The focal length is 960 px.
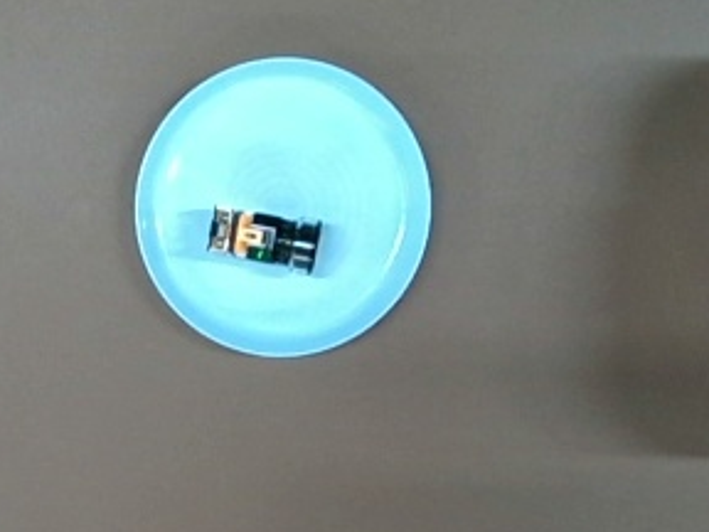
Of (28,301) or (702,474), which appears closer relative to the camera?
(28,301)

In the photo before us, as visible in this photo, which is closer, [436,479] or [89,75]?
[89,75]

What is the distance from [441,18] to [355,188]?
0.388ft

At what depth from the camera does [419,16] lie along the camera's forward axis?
2.080 feet

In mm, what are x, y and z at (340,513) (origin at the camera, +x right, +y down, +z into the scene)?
(-9, 169, 643)

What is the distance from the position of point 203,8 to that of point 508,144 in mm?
213

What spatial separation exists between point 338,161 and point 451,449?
20.6 centimetres

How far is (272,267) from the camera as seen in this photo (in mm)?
622

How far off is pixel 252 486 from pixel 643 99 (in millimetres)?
355

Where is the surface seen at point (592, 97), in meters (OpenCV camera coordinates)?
(0.147, -0.105, 0.651)

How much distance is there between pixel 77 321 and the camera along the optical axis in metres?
0.613

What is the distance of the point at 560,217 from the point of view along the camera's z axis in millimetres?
653

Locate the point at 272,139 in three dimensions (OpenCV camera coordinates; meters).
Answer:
(-0.054, -0.079, 0.618)

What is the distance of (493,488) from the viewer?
65.6 cm

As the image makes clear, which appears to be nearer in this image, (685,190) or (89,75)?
(89,75)

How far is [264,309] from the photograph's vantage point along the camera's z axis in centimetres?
62.3

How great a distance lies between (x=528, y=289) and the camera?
25.68 inches

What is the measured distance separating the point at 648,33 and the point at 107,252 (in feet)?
1.214

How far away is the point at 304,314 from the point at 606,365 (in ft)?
0.672

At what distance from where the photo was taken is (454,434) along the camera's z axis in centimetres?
65.1

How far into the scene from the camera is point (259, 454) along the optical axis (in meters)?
0.633
